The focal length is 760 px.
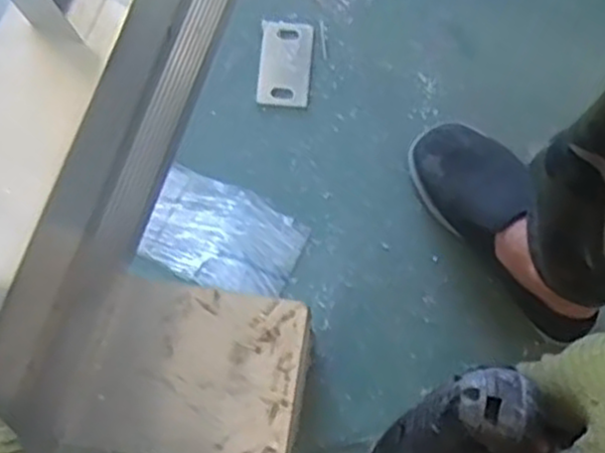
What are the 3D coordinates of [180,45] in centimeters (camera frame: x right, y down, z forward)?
(-6.7, -9.9, 42.1)

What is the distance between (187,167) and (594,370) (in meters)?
0.559

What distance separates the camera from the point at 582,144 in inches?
20.10

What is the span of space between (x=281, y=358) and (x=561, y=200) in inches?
10.17

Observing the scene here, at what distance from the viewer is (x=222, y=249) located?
78.2cm

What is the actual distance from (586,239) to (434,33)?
1.160ft

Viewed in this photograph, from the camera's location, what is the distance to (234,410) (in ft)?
1.440

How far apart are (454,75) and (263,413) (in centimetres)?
51.0

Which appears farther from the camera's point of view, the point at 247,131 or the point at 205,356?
the point at 247,131

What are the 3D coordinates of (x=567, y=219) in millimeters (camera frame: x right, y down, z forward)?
(201, -6, 572)

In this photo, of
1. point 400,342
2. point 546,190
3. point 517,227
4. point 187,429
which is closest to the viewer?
point 187,429

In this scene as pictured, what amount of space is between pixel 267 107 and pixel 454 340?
31.7 cm

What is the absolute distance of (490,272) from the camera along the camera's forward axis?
0.769 metres

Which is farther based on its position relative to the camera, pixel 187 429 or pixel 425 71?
pixel 425 71

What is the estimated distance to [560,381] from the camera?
331 millimetres

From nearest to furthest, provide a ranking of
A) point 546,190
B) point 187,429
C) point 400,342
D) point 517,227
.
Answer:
point 187,429
point 546,190
point 517,227
point 400,342

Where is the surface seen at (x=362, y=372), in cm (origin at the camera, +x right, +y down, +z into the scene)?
(6.0, 14.6, 76.2)

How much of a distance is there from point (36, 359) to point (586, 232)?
399 mm

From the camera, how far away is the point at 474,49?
32.73 inches

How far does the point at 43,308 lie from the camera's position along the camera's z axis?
13.95 inches

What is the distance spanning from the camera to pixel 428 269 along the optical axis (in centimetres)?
77.8

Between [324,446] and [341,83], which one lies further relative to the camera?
[341,83]

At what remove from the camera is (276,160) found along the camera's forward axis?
819mm
